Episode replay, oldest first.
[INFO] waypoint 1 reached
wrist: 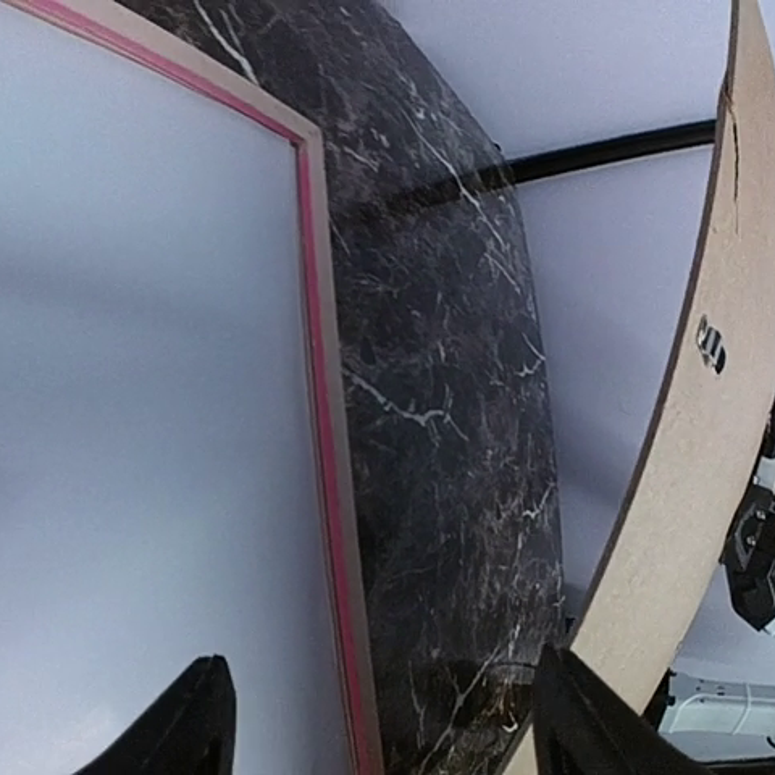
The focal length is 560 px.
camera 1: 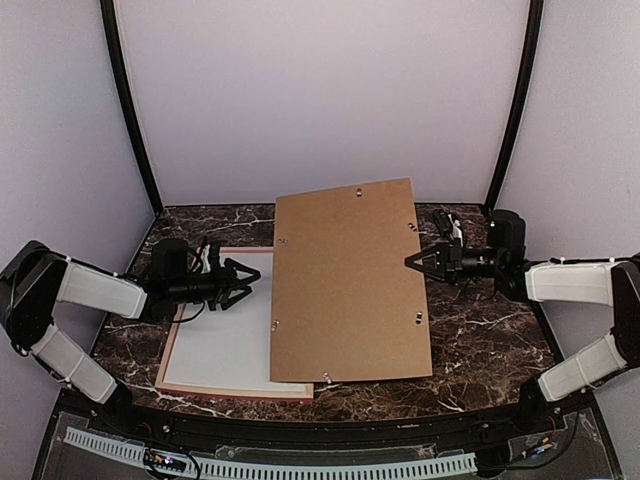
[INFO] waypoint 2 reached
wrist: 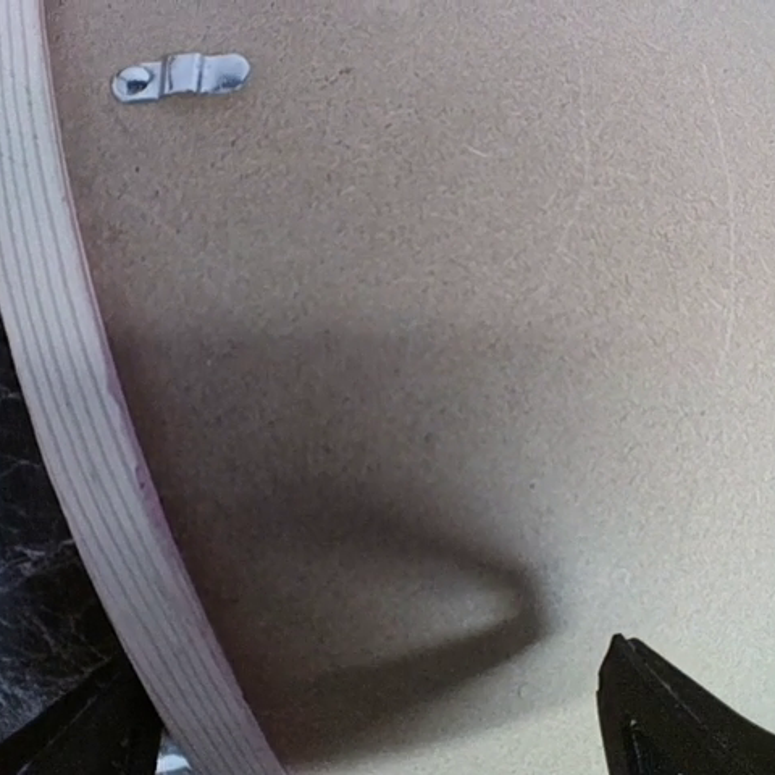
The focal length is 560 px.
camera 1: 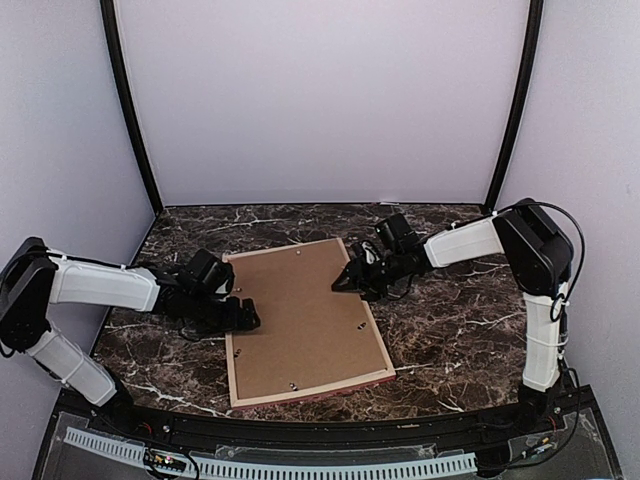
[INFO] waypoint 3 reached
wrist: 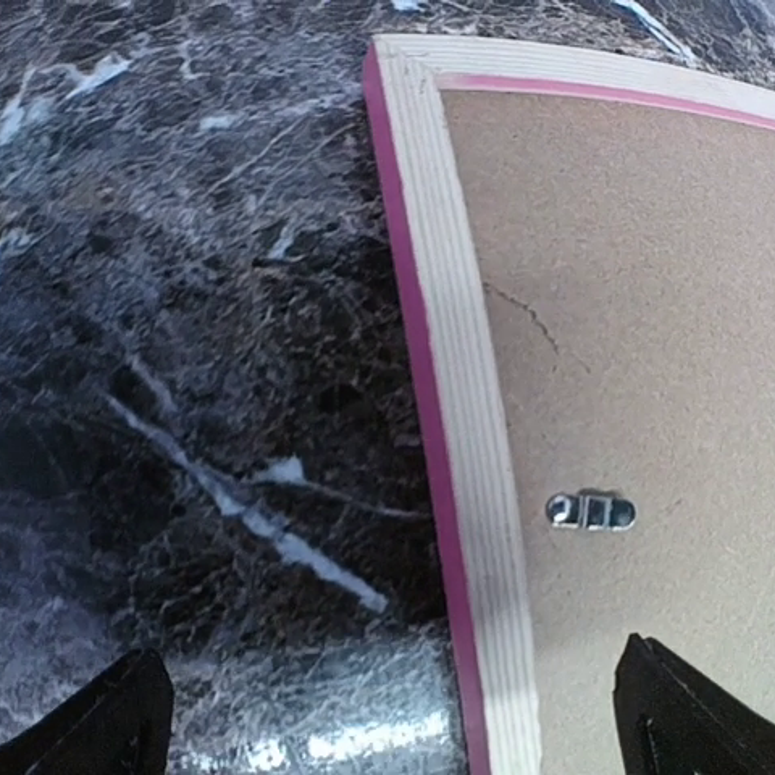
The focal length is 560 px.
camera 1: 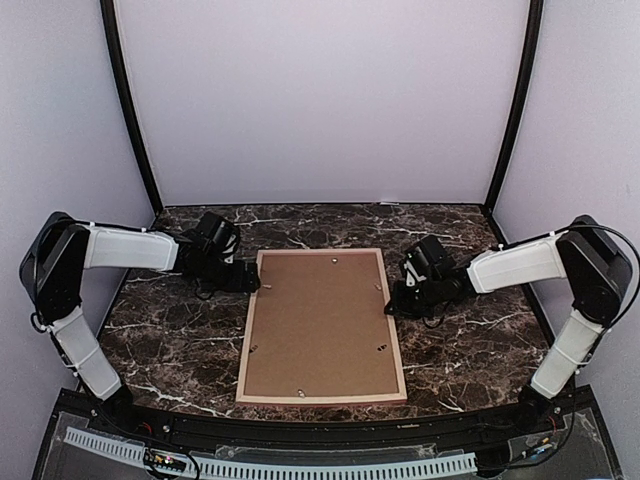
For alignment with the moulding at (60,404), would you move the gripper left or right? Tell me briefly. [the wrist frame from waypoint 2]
Pretty sure it's left.

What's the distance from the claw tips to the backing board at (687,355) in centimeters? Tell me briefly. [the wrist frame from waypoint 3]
The backing board at (687,355) is 11.9cm away.

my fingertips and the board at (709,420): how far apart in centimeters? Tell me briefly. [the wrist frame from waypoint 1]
Something like 12.6cm.

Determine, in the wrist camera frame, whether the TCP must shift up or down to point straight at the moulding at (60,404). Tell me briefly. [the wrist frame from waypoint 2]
It has to go up to point at the moulding at (60,404).

